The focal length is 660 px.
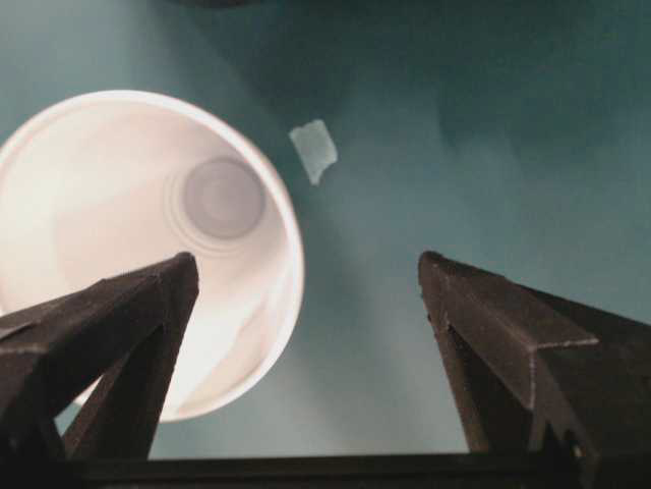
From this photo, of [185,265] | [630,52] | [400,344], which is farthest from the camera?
[400,344]

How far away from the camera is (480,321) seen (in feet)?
0.370

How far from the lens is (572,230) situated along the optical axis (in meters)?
0.214

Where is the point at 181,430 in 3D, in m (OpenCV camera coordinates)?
(-0.054, 0.068, 0.253)

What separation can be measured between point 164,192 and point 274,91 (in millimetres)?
50

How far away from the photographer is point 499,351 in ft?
0.343

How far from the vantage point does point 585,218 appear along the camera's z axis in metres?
0.212

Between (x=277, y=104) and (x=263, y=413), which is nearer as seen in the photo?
(x=277, y=104)

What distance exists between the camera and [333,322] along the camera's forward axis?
0.233m

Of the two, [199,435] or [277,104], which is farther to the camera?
[199,435]

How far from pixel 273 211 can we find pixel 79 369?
13.0 cm

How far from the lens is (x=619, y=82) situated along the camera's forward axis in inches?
7.88

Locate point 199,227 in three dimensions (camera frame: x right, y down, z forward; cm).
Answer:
(-4.2, -0.9, 22.8)

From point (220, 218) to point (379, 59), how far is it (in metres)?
0.075

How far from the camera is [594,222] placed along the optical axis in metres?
0.212

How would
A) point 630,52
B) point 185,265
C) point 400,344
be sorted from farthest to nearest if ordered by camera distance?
1. point 400,344
2. point 630,52
3. point 185,265

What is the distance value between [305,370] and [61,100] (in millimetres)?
126

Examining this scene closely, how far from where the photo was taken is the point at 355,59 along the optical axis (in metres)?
0.208

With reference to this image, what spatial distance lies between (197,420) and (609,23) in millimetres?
195

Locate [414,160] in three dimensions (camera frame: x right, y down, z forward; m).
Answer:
(0.030, -0.030, 0.214)

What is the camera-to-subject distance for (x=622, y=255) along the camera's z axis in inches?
8.42

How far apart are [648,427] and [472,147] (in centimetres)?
14.8

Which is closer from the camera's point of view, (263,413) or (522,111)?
(522,111)
